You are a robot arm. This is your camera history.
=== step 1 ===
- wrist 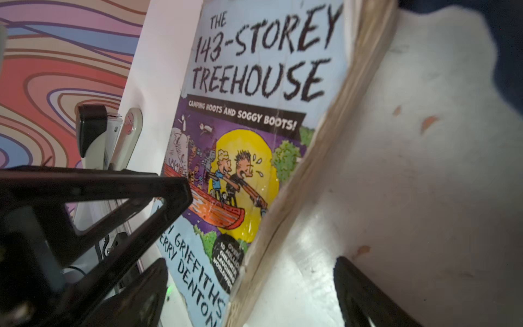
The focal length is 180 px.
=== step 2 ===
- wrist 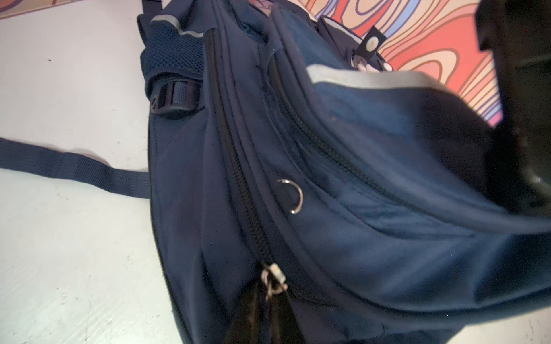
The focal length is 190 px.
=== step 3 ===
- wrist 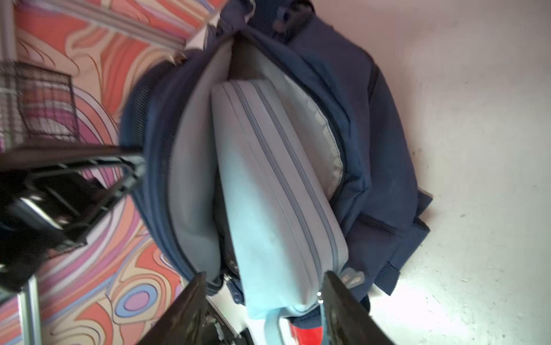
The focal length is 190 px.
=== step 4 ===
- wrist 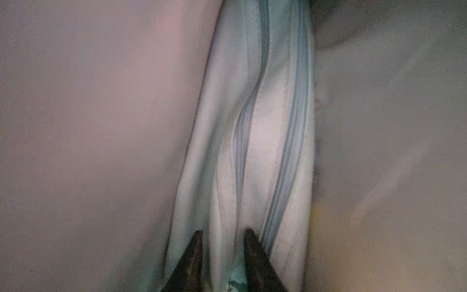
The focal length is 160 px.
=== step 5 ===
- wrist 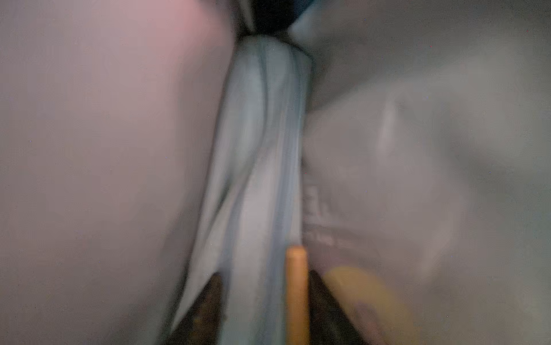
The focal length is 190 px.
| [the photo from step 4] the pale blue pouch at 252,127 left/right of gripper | right |
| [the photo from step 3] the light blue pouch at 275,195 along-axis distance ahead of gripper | 63 millimeters |
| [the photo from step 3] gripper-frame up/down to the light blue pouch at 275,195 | 6 millimeters up |
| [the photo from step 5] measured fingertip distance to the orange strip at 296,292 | 19 millimeters |
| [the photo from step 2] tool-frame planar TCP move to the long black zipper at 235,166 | 14 millimeters left, then 45 millimeters up |
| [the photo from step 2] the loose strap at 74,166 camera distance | 177 millimeters |
